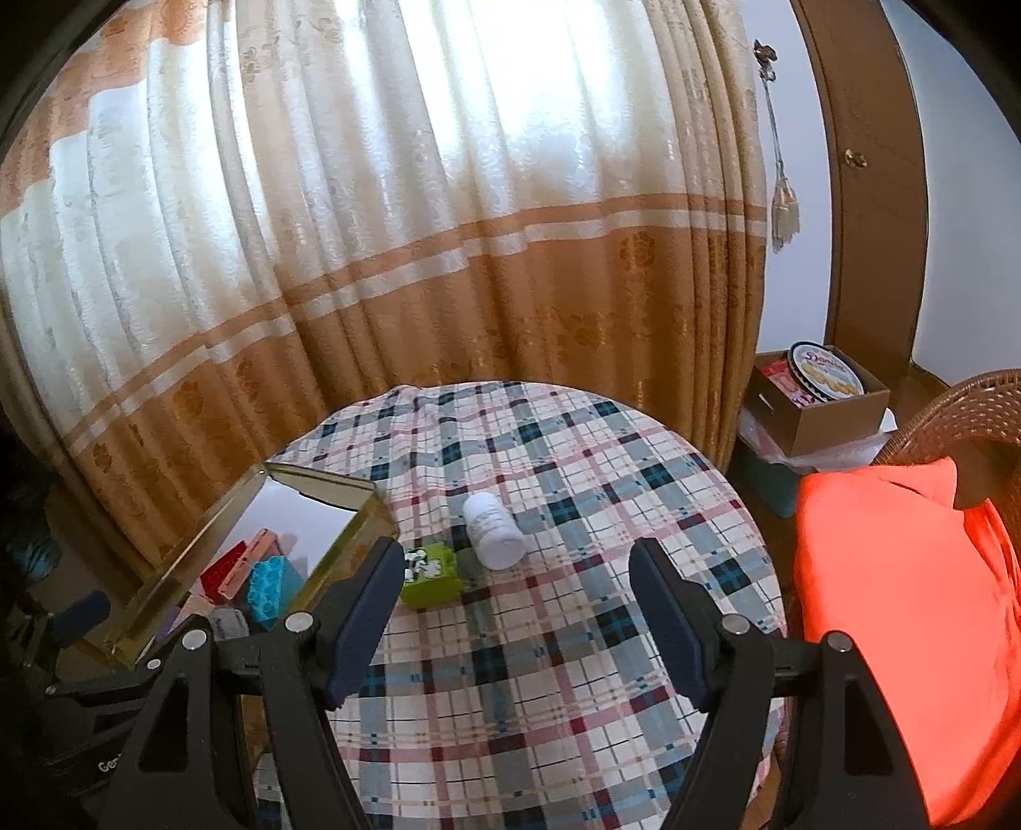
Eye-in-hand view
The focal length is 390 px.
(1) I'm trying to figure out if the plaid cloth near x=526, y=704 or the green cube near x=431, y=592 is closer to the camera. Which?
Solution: plaid cloth
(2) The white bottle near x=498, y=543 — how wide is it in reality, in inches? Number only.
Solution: 1.3
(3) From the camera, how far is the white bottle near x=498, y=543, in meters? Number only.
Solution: 0.257
